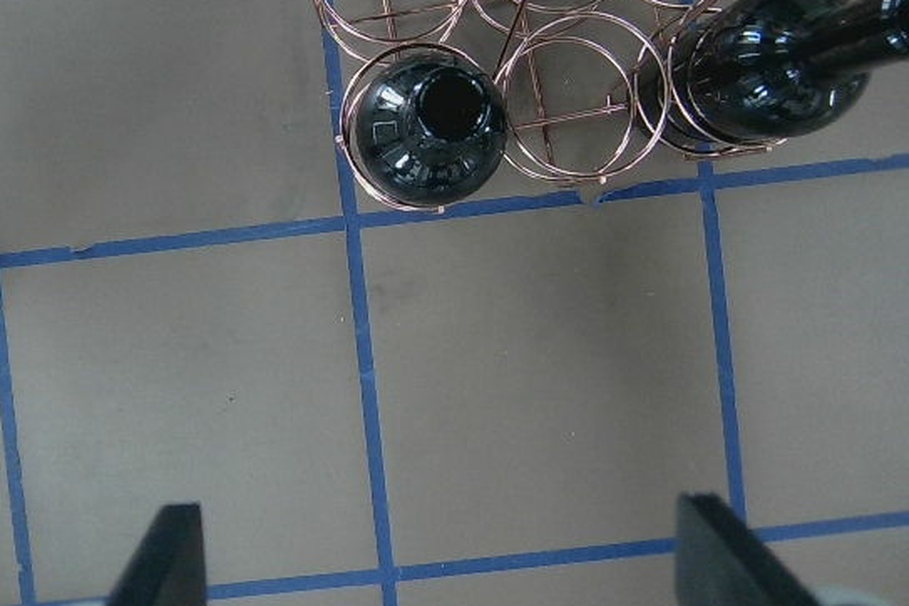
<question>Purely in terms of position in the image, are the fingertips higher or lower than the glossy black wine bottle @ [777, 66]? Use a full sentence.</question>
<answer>In the image, the fingertips appear lower than the glossy black wine bottle @ [777, 66].</answer>
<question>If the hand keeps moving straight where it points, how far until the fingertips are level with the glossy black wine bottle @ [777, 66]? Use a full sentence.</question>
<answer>Only counting the approach direction, the glossy black wine bottle @ [777, 66] is forward of the fingertip plane by 192 millimeters.</answer>
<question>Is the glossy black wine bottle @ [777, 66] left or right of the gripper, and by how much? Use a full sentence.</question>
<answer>The TCP must translate sideways to align with the glossy black wine bottle @ [777, 66], by 165 millimeters right.</answer>
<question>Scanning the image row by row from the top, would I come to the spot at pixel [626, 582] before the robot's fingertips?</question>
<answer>No.</answer>
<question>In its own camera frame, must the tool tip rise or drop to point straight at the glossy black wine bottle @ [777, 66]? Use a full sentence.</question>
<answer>To line up on the glossy black wine bottle @ [777, 66], the camera view shows the gripper should go up.</answer>
